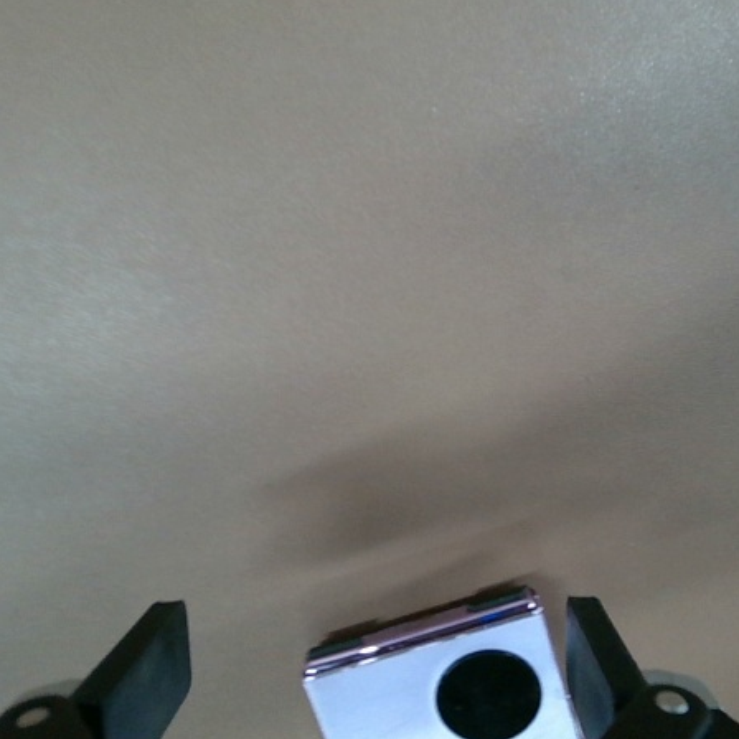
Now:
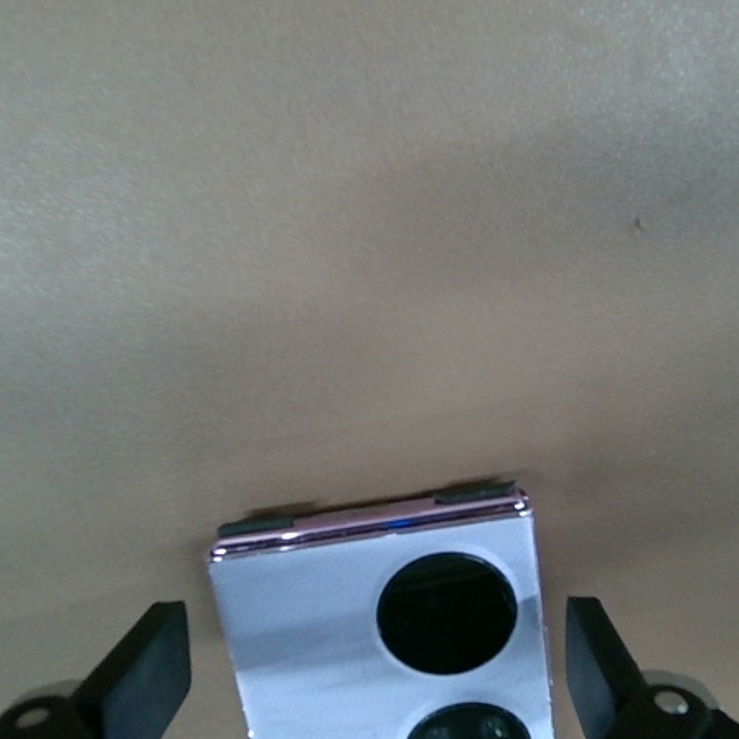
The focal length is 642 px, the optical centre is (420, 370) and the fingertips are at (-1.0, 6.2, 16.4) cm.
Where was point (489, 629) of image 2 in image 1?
[522, 704]
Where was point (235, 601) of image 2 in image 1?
[328, 707]
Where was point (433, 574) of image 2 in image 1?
[473, 667]
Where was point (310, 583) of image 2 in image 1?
[383, 686]
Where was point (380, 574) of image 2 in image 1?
[434, 673]
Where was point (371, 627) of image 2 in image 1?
[433, 714]
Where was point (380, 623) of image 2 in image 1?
[439, 710]
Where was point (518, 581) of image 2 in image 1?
[539, 664]
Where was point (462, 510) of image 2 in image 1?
[489, 615]
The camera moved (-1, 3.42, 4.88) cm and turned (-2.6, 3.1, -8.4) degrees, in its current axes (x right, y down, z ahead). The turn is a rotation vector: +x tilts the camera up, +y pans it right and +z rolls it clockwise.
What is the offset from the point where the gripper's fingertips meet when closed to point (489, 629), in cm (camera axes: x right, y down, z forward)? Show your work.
Match in image 1: (522, 704)
Lens distortion: small
With the camera's turn undone = (522, 704) rotated by (2.6, -3.1, 8.4) degrees = (439, 675)
Shift in x = 439 - 489 = -50 px
Pixels from centre = 439 - 420 = 19 px
Depth = (focal length * move right - pixels from centre * move ahead) / shift = (642 * (-1) - 19 * 4.88) / (-50) = (-642 - 92.72) / (-50) = -734.72 / (-50) = 14.7 cm
Right of the camera = (x - centre x) * depth / focal length = (489 - 420) * 14.7 / 642 = 1.6 cm
Down from the camera = (y - centre y) * depth / focal length = (629 - 370) * 14.7 / 642 = 5.9 cm
Offset = (right, down, depth) - fingertips = (1.6, 5.9, 14.7) - (-1.0, 6.2, 16.4) = (2.6, -0.3, -1.7) cm
Between the fingers? maybe
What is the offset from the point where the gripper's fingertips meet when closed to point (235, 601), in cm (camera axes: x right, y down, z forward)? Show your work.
Match in image 1: (328, 707)
Lens distortion: small
With the camera's turn undone = (328, 707) rotated by (2.6, -3.1, 8.4) degrees = (249, 655)
Shift in y = 655 - 601 = 54 px
Pixels from centre = 655 - 370 = 285 px
Depth = (focal length * move down - pixels from centre * move ahead) / shift = (642 * 3.42 - 285 * 4.88) / 54 = (2195.64 - 1390.8) / 54 = 804.84 / 54 = 14.9 cm
Right of the camera = (x - centre x) * depth / focal length = (235 - 420) * 14.9 / 642 = -4.3 cm
Down from the camera = (y - centre y) * depth / focal length = (601 - 370) * 14.9 / 642 = 5.4 cm
Offset = (right, down, depth) - fingertips = (-4.3, 5.4, 14.9) - (-1.0, 6.2, 16.4) = (-3.3, -0.8, -1.5) cm
Between the fingers? maybe
